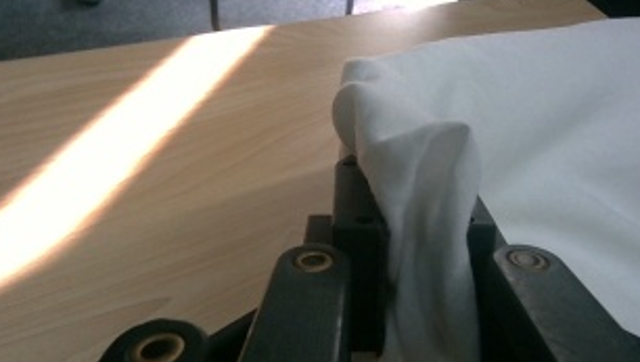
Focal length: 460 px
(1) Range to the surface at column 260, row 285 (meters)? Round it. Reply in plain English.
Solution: The distance between the lens and the surface at column 260, row 285 is 0.24m.
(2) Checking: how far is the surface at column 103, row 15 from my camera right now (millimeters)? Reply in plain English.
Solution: Measured from the camera, the surface at column 103, row 15 is 1331mm away.
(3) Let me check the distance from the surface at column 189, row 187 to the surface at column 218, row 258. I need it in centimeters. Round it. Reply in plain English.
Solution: As the crow flies, the surface at column 189, row 187 to the surface at column 218, row 258 is 5cm.
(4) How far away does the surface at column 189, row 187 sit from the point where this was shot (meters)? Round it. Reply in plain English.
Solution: The estimated depth of the surface at column 189, row 187 from the camera is 0.27m.
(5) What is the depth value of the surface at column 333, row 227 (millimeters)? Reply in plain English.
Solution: Looking through the camera, the surface at column 333, row 227 is about 87mm away.
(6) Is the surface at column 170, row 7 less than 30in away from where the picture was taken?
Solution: no
